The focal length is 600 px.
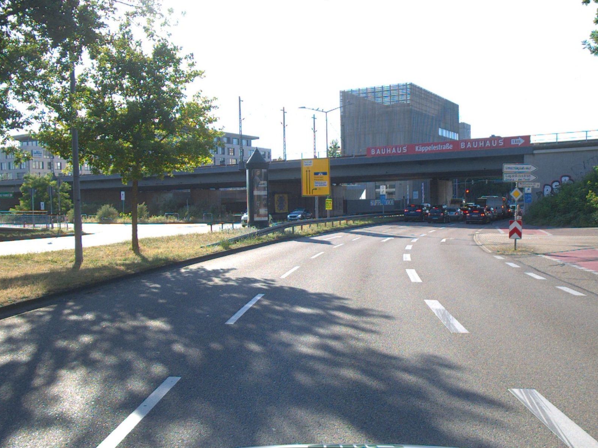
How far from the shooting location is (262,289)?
12530 millimetres

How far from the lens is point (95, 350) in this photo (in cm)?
699

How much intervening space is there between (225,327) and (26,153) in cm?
769

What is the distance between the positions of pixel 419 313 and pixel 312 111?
45.0 metres

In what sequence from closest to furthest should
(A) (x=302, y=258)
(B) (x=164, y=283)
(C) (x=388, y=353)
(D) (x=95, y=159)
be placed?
(C) (x=388, y=353), (B) (x=164, y=283), (A) (x=302, y=258), (D) (x=95, y=159)

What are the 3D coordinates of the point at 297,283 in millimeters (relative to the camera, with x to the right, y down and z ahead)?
(-25, 1299, 13950)

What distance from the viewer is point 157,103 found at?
1981 centimetres

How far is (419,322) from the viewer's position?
9.04 m

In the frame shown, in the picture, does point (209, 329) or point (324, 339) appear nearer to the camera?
point (324, 339)

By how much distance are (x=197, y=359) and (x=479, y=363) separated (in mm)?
3084

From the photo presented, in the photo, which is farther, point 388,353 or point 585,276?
point 585,276

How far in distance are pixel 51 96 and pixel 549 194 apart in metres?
50.9

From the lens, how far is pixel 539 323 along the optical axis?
29.6 feet

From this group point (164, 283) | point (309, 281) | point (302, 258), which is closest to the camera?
point (164, 283)

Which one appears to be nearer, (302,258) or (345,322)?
(345,322)

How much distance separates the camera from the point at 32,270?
15029 mm

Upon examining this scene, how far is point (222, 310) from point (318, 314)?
1.58 m

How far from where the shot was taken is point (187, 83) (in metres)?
21.3

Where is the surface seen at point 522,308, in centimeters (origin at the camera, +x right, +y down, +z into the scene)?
(390, 142, 1039)

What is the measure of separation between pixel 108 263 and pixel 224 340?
33.2ft

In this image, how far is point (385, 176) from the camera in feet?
238

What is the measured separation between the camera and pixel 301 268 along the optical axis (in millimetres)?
17353

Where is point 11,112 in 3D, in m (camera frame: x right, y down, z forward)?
(-6.29, -2.33, 13.45)
